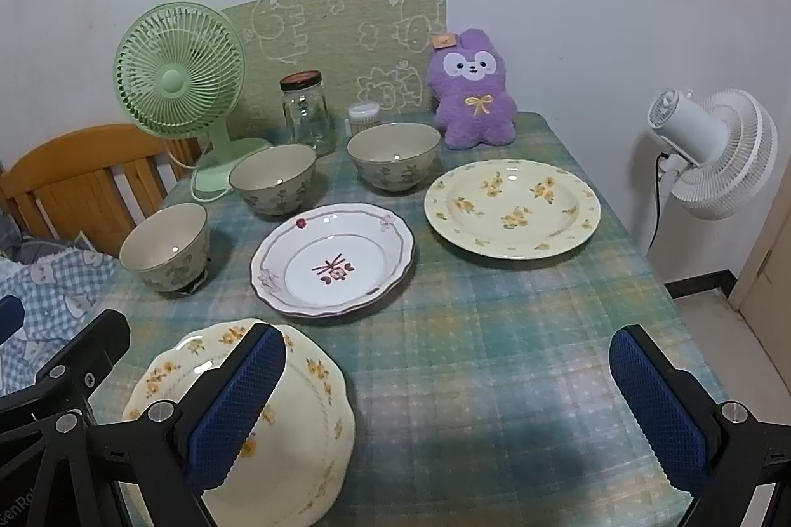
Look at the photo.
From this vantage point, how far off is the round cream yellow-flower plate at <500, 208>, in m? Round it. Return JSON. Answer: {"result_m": 0.49}
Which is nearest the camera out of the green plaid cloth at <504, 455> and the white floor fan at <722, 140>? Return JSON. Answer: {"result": "green plaid cloth"}
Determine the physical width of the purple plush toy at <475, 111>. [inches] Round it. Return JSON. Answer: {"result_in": 5}
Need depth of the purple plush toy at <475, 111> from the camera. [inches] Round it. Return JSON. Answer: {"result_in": 24}
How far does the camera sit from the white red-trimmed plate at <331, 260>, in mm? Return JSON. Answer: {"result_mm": 422}
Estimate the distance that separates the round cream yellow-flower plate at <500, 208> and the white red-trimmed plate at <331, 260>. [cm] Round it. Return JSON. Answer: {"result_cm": 22}
